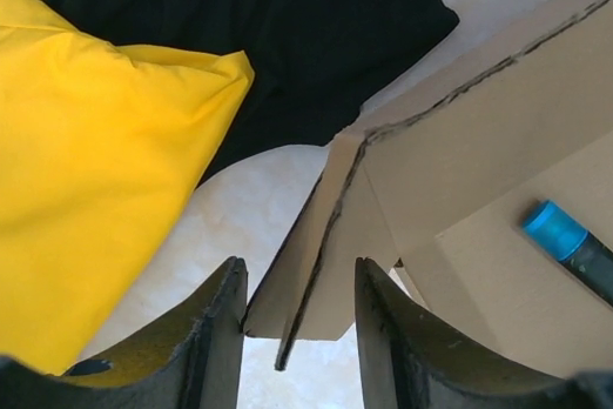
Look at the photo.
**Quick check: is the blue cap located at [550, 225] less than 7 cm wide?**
Yes.

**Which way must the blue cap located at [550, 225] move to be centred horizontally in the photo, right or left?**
Left.

